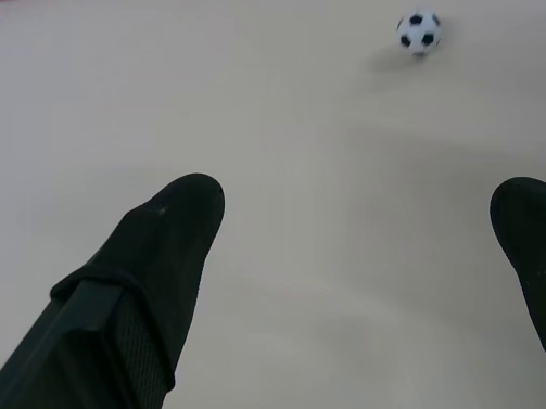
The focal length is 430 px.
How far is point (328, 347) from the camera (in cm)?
14.0
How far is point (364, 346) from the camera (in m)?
0.137
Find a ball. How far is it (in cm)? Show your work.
Pixel: (420, 33)
Edge pixels: (399, 42), (440, 22)
Size in the image = √((440 - 399)² + (42 - 22)²) = 46 px
Real size ≈ 2.5 cm
Depth = focal length · real size / size in the image = 430 · 2.5 / 46 = 23.4 cm
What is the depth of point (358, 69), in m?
0.241
